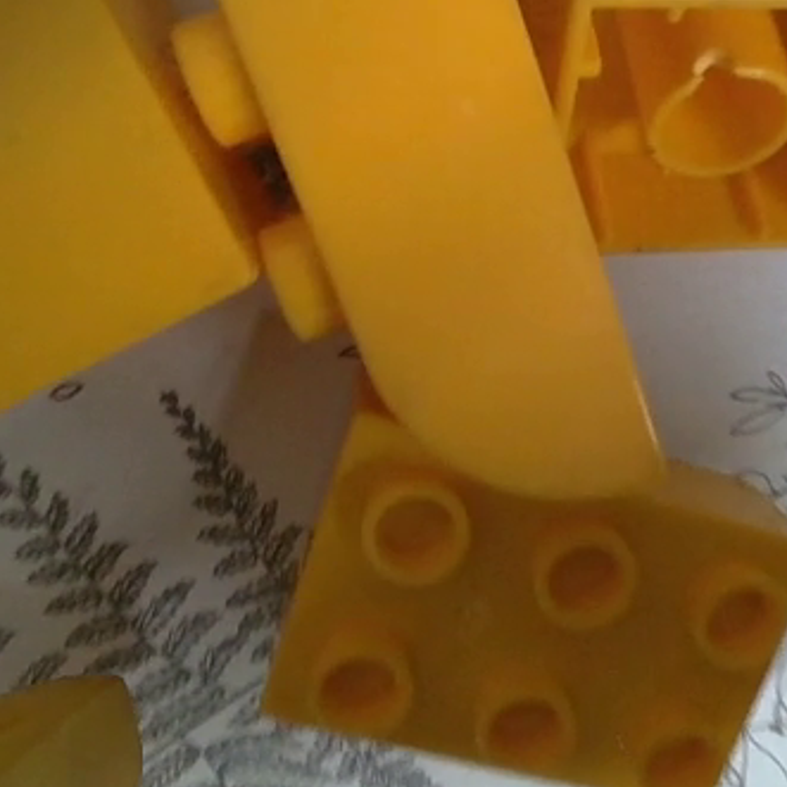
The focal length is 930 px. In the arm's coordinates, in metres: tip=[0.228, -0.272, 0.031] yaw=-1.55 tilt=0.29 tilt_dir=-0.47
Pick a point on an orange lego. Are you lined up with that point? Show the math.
Orange lego: pixel (545, 621)
Spot straight below the gripper: (510, 711)
Offset right in the picture ≈ 0.003 m
Offset up in the picture ≈ 0.012 m
Picture right, in the arm's axes = (cos(yaw), sin(yaw)) = (cos(-1.55), sin(-1.55)) = (0.021, -1.000)
Picture up, in the arm's axes = (-sin(yaw), cos(yaw)) = (1.000, 0.021)
Move = offset right * picture right + offset up * picture up = 0.003 * (0.021, -1.000) + 0.012 * (1.000, 0.021) = (0.012, -0.003) m
Target = tip + move = (0.228, -0.272) + (0.012, -0.003) = (0.240, -0.275) m
Distance to move = sqrt(0.012^2 + (-0.003)^2) = 0.012 m
Lined up (within 0.02 m)? 0.012 < 0.02, so yes
